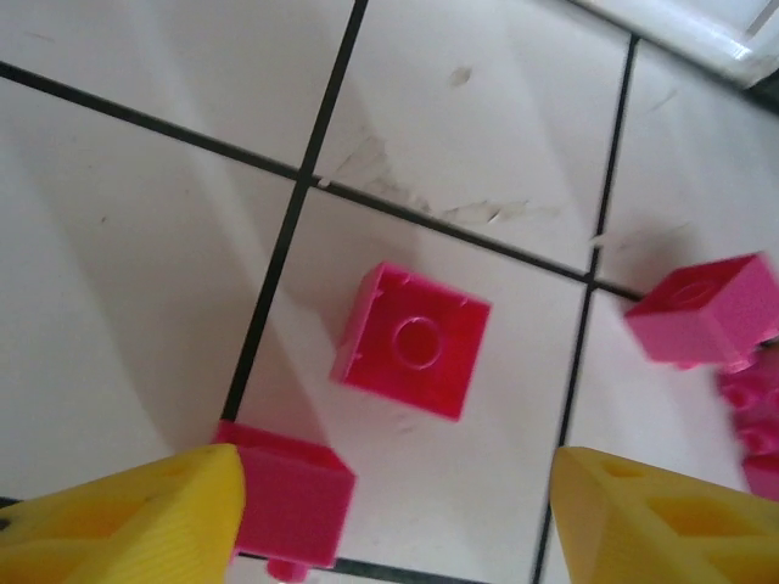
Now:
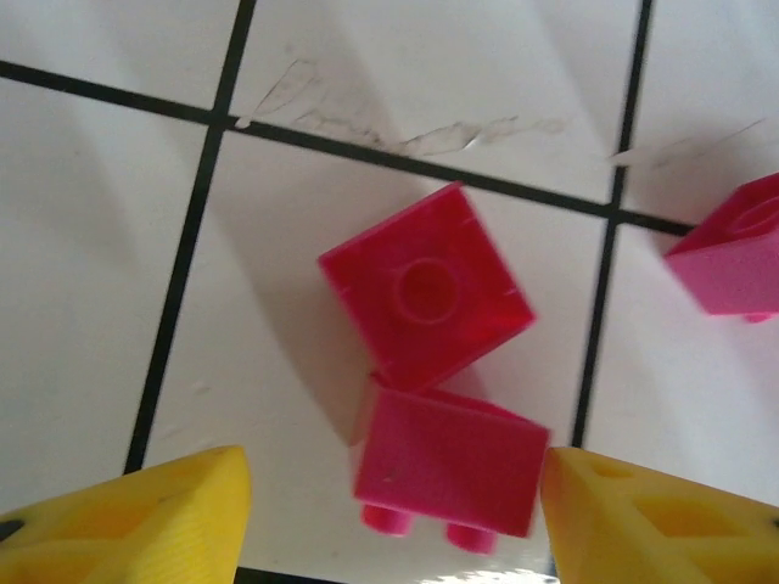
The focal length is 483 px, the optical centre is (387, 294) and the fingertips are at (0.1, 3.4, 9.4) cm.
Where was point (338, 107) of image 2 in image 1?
[398, 179]
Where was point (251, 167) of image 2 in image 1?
[327, 217]
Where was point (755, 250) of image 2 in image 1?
[687, 318]
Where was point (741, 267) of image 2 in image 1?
[677, 329]
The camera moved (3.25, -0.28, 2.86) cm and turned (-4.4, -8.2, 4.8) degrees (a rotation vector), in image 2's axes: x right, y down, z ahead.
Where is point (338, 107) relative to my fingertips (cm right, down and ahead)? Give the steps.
In image 1: (398, 179)
Lens distortion: small
Without the rotation = (398, 179) rotated by (4.4, 8.2, -4.8) degrees = (457, 134)
Shift in x = 457 − 338 = 119 px
Pixels from centre = 457 − 387 = 70 px
Depth = (focal length × move right − pixels from centre × move ahead) / shift = (483 × 3.25 − 70 × 2.86) / 119 = (1569.75 − 200.2) / 119 = 1369.55 / 119 = 11.5 cm
Right of the camera = (x − centre x) × depth / focal length = (338 − 387) × 11.5 / 483 = -1.2 cm
Down from the camera = (y − centre y) × depth / focal length = (107 − 294) × 11.5 / 483 = -4.5 cm
Offset = (right, down, depth) − fingertips = (-1.2, -4.5, 11.5) − (0.1, 3.4, 9.4) = (-1.3, -7.9, 2.1) cm
Between the fingers? no
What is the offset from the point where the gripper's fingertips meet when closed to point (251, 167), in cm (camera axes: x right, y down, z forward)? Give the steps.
In image 1: (327, 217)
Lens distortion: small
Without the rotation = (327, 217) rotated by (4.4, 8.2, -4.8) degrees = (388, 182)
Shift in x = 388 − 251 = 137 px
Pixels from centre = 388 − 387 = 1 px
Depth = (focal length × move right − pixels from centre × move ahead) / shift = (483 × 3.25 − 1 × 2.86) / 137 = (1569.75 − 2.86) / 137 = 1566.89 / 137 = 11.4 cm
Right of the camera = (x − centre x) × depth / focal length = (251 − 387) × 11.4 / 483 = -3.2 cm
Down from the camera = (y − centre y) × depth / focal length = (167 − 294) × 11.4 / 483 = -3.0 cm
Offset = (right, down, depth) − fingertips = (-3.2, -3.0, 11.4) − (0.1, 3.4, 9.4) = (-3.3, -6.4, 2.0) cm
Between the fingers? no
